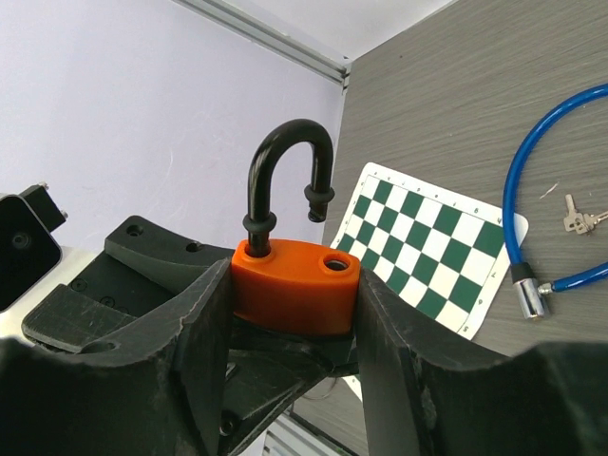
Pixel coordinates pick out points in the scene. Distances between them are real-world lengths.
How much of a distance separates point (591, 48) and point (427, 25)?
0.303 m

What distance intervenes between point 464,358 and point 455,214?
0.515m

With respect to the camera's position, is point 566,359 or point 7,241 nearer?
point 566,359

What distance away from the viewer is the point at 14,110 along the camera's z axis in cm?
61.3

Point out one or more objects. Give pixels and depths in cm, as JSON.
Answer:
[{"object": "orange plastic-cased padlock", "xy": [291, 294], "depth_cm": 12.9}]

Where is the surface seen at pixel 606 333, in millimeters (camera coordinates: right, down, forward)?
(280, 98, 375)

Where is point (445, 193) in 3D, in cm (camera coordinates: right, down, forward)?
(19.7, -4.9, 57.3)

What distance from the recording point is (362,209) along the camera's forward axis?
2.362 feet

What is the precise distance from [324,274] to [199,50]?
0.756 metres

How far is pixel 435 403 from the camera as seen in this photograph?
0.194 feet

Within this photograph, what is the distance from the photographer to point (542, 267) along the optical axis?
1.435 ft

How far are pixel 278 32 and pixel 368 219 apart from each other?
43.4cm

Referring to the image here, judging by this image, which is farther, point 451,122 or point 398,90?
point 398,90

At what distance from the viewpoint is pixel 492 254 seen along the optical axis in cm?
49.0

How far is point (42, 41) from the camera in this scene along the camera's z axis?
0.637 m

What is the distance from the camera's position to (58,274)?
198 millimetres

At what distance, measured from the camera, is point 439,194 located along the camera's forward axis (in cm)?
58.2

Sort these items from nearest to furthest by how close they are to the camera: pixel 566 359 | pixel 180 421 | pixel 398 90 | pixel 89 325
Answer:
pixel 566 359 < pixel 180 421 < pixel 89 325 < pixel 398 90
